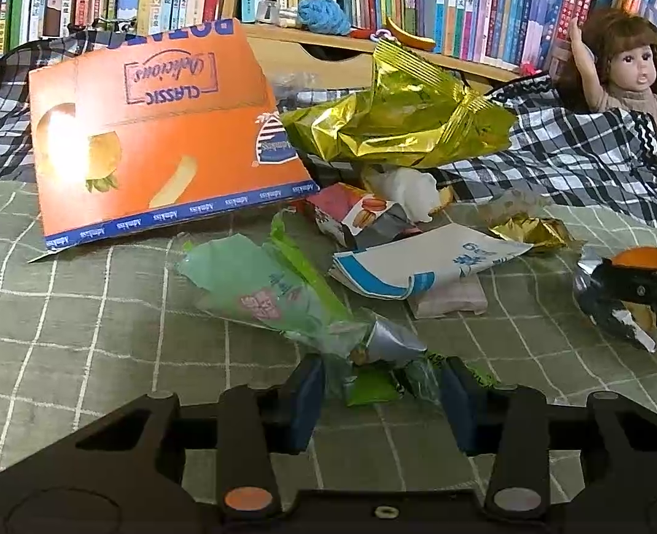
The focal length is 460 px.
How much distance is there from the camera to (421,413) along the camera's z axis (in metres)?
0.175

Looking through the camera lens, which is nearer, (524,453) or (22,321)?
(524,453)

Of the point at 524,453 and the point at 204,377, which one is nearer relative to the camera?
the point at 524,453

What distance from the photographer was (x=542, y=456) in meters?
0.066

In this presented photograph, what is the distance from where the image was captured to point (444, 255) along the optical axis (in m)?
0.252

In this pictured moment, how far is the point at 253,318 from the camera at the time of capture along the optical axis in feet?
0.561

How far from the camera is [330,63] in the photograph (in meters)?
0.493

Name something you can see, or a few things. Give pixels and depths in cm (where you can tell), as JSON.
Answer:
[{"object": "green checked sheet", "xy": [51, 311], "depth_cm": 18.2}, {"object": "doll", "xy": [635, 77], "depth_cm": 42.6}, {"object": "long pale green wrapper", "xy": [266, 292], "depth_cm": 17.1}, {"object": "gold foil bag", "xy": [401, 120], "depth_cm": 25.7}, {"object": "plaid cloth", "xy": [573, 157], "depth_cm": 46.4}, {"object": "orange peel", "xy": [650, 259]}]

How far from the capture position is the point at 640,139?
447mm

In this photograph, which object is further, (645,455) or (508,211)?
(508,211)

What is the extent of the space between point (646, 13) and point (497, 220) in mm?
479

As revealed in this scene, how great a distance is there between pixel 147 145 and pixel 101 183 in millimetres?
27

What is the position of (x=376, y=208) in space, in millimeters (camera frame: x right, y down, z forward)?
(26, -31, 246)

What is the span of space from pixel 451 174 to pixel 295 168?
0.193 metres

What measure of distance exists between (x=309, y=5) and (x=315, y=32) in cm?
3.3

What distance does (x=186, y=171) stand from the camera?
0.667 feet

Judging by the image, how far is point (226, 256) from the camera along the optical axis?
176mm

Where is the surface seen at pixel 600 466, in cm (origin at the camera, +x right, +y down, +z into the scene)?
(4.7, 3.6, 6.6)
